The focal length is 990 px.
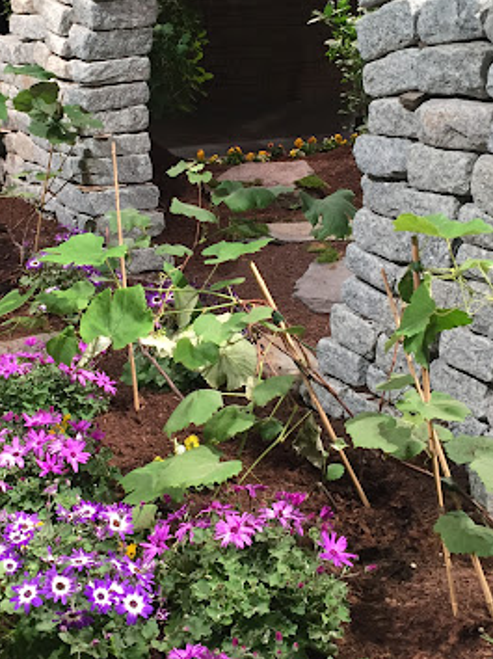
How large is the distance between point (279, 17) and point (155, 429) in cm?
549

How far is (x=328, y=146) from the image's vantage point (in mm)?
7441

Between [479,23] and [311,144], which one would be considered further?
[311,144]

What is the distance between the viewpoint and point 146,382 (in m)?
3.47

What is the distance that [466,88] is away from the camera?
9.04 feet

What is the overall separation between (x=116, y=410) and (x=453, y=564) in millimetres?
1245

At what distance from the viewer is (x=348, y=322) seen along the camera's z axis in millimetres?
3337

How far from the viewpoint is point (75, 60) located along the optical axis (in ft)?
16.7

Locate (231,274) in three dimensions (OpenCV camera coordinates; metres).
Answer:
(-0.08, -0.28, 5.01)

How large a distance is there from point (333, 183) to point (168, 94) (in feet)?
4.11

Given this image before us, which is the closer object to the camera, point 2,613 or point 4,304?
point 2,613

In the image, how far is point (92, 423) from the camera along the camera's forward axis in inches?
119

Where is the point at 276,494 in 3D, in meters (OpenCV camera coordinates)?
(0.07, 0.41, 2.51)

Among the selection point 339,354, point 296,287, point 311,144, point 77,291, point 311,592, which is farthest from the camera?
point 311,144

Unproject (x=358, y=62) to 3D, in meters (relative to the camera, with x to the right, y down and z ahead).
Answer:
(0.73, -1.74, 6.36)

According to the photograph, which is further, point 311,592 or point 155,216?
point 155,216

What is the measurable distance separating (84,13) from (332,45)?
80.3 inches

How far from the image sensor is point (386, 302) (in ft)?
10.4

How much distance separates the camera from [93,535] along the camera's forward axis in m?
2.31

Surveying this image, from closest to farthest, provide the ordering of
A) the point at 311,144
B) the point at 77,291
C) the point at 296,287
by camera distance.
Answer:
the point at 77,291
the point at 296,287
the point at 311,144

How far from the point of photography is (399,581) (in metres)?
2.49

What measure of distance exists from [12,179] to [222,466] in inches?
165

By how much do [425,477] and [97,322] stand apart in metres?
1.12
